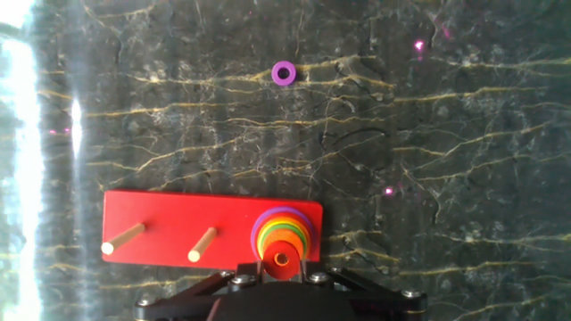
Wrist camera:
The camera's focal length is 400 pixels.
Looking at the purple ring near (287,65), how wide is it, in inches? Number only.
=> 0.8
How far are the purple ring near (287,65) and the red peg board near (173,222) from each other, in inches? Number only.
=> 6.2
